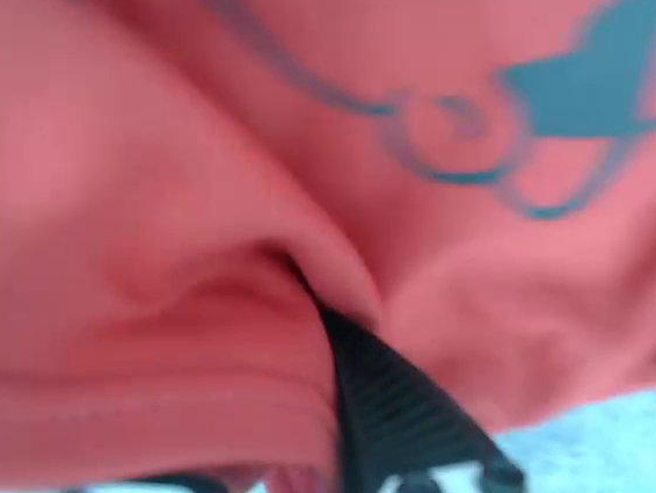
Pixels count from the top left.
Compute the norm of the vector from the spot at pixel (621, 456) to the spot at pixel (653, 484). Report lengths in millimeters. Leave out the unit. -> 22
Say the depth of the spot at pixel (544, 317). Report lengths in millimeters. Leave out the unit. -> 124
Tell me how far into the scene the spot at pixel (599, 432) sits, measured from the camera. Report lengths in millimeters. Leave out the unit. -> 166
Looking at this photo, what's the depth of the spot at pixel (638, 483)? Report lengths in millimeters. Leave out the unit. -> 180
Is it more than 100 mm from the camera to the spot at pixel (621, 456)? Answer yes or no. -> yes
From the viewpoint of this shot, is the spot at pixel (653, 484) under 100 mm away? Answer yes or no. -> no
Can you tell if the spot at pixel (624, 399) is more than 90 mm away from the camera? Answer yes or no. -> yes
